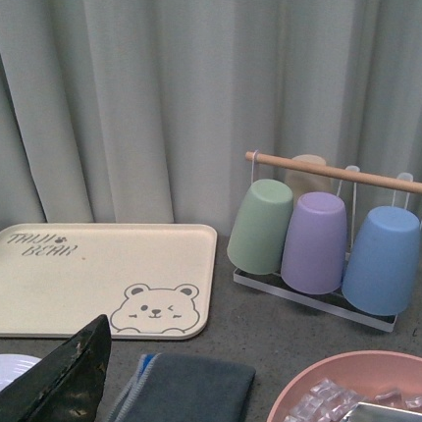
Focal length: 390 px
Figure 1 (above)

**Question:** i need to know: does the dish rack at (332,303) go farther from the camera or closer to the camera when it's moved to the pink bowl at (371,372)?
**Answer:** closer

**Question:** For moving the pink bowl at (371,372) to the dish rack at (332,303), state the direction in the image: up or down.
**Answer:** up

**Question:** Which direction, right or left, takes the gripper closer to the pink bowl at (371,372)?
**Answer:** right

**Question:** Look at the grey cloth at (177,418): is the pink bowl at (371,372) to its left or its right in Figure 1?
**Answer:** right

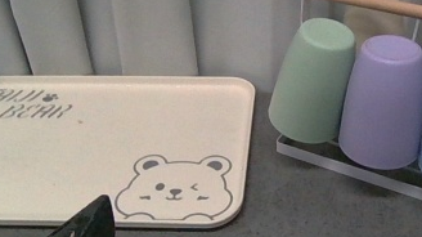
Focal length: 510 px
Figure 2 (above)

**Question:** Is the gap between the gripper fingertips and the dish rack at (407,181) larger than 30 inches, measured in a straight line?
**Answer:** no

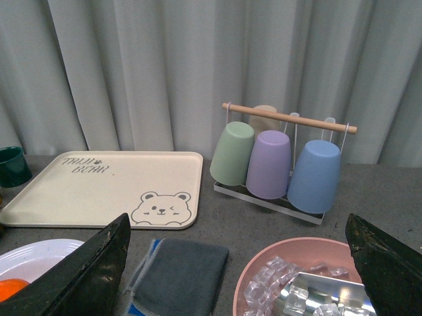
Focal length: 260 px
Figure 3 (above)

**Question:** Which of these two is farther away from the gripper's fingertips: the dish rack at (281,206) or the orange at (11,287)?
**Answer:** the dish rack

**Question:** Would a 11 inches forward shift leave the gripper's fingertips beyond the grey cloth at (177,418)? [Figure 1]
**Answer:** yes

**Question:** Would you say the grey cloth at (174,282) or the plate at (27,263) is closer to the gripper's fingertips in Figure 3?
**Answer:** the grey cloth

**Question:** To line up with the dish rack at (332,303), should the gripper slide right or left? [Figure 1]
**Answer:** right

